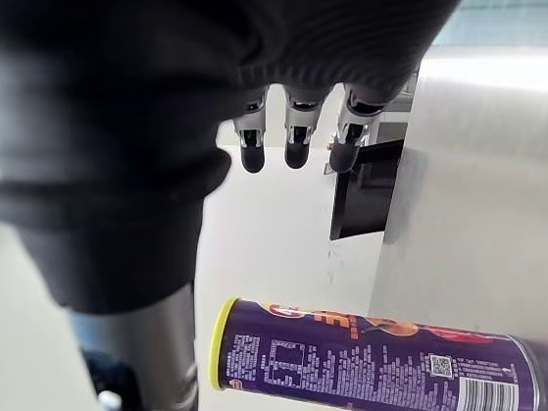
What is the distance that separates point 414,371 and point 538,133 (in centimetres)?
16.8

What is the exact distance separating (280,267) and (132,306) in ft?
2.729

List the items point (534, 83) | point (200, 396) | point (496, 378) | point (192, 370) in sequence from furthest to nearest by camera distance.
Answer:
point (200, 396), point (534, 83), point (496, 378), point (192, 370)

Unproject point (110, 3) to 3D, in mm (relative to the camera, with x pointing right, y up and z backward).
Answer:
(-22, 27, -40)

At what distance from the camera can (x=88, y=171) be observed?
0.048 meters

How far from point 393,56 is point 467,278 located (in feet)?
0.887

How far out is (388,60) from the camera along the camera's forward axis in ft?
0.254

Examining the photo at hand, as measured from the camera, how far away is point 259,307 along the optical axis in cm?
17.1

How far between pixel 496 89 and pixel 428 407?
24.1cm

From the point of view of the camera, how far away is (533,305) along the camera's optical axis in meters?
0.189

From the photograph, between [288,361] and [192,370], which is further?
[288,361]

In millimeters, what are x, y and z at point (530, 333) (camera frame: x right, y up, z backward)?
(157, -79, -187)

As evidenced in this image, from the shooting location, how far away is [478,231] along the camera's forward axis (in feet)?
0.874

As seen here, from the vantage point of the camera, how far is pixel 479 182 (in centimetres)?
27.2

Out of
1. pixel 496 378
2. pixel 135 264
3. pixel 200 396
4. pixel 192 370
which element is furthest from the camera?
pixel 200 396

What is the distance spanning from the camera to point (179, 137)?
5.3 centimetres

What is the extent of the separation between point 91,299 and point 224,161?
0.042m

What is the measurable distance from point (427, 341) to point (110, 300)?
0.550 ft

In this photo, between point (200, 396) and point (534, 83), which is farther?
point (200, 396)

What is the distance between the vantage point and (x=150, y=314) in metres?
0.065

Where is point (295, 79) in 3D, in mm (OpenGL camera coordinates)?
(5, 32, -80)

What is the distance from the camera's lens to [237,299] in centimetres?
17.5
